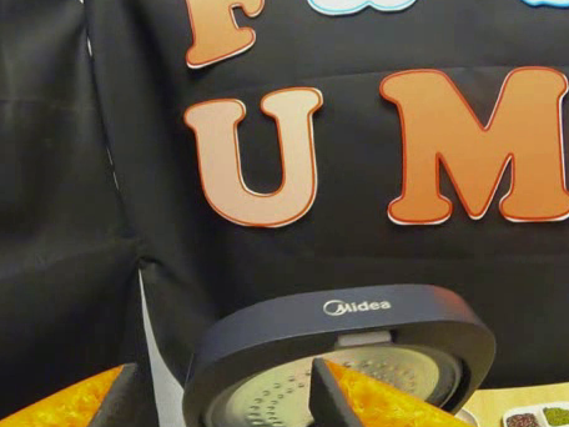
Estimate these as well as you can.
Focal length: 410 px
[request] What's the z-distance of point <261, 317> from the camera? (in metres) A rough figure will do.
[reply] 0.23 metres
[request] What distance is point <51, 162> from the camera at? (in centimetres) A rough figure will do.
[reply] 80 centimetres
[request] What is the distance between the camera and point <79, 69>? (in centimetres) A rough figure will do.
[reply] 94 centimetres
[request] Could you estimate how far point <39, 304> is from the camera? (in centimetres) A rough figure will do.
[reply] 69 centimetres
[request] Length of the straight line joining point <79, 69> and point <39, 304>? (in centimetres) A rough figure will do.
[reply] 73 centimetres
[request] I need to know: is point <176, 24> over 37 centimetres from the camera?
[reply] Yes
